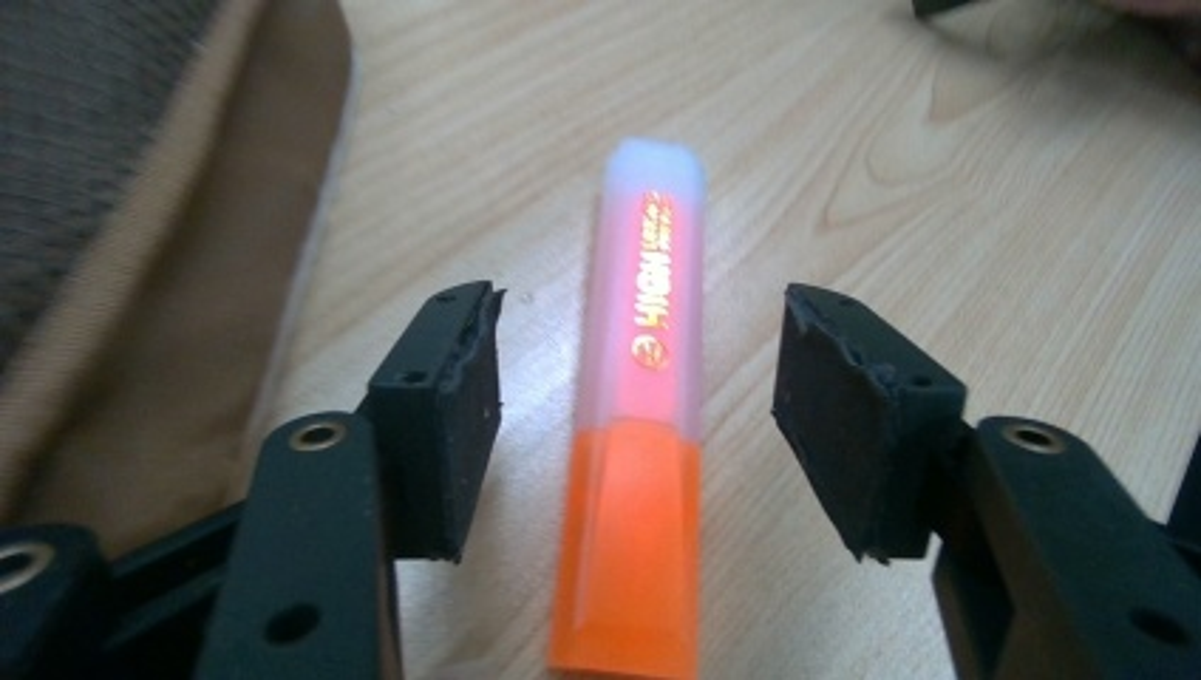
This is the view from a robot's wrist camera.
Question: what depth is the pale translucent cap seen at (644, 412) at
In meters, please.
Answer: Roughly 0.118 meters from the viewpoint.

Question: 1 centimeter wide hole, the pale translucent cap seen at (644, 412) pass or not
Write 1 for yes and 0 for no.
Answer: 0

